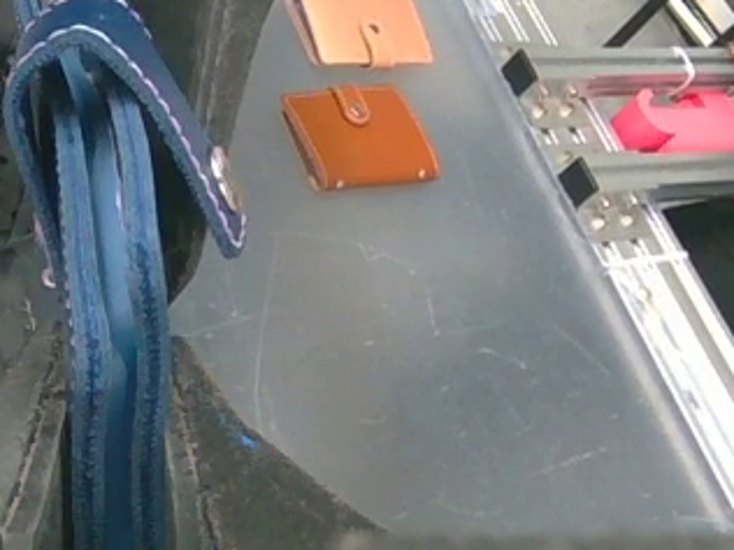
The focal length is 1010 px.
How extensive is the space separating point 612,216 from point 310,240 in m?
0.276

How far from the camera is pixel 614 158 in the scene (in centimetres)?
84.0

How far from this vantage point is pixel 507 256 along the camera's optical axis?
2.508ft

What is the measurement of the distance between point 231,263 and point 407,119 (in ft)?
0.664

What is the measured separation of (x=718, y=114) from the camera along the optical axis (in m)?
0.973

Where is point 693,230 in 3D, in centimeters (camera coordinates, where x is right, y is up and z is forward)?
(26.8, 3.9, 93.7)

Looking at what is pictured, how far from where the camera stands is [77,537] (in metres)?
0.105

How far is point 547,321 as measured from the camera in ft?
2.461

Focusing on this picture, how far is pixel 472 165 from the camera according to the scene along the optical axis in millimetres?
797

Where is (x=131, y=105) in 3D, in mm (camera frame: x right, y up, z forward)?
(-28, 20, 117)

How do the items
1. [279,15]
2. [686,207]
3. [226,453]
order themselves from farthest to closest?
[686,207]
[279,15]
[226,453]

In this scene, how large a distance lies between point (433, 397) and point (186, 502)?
1.931 ft

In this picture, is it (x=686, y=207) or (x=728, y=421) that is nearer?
(x=728, y=421)

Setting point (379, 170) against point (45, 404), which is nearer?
point (45, 404)

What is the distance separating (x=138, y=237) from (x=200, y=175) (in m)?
0.019

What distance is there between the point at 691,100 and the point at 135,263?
914 millimetres

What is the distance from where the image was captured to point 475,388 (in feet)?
2.257

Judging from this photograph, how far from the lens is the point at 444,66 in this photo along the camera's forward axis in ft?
2.769

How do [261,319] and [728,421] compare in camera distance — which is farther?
[728,421]

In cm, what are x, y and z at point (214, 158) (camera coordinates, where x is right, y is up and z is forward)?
(-2.0, 1.5, 13.1)

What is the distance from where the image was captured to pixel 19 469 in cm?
8.6

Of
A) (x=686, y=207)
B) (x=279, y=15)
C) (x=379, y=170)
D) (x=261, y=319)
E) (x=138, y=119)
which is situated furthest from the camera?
(x=686, y=207)

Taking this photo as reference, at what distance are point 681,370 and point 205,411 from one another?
728 mm
